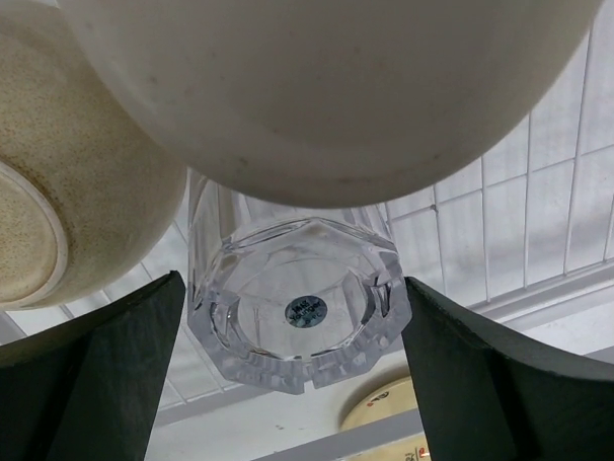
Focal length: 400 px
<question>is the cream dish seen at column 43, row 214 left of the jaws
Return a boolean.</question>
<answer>True</answer>
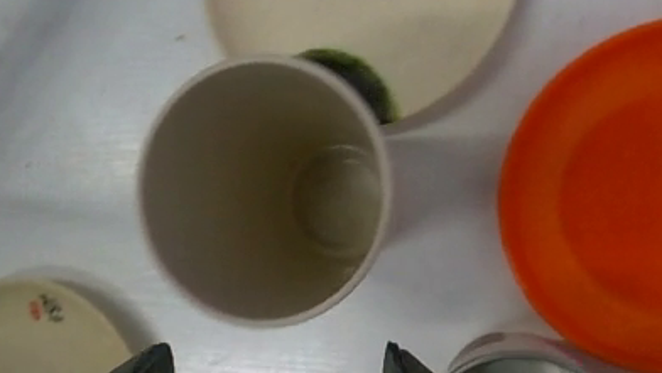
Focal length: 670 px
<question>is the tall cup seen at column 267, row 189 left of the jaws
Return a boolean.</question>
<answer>True</answer>
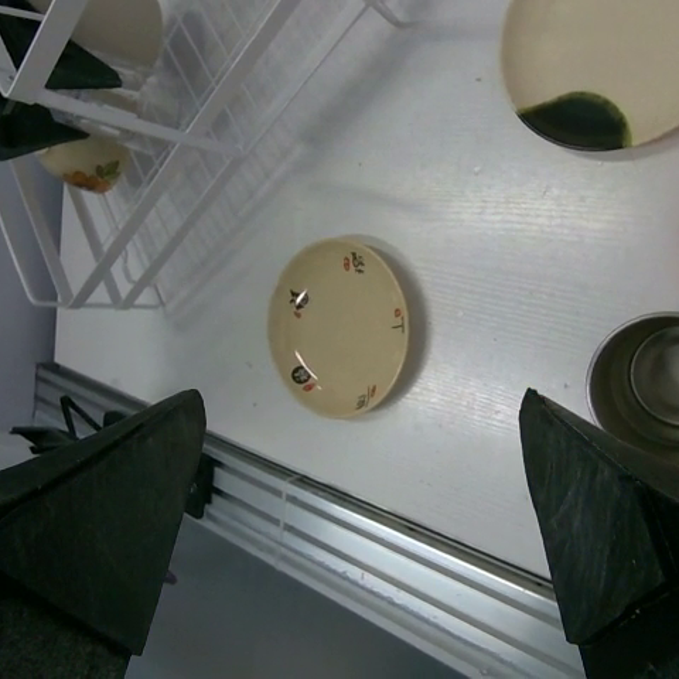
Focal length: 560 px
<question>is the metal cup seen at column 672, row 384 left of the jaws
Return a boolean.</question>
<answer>False</answer>
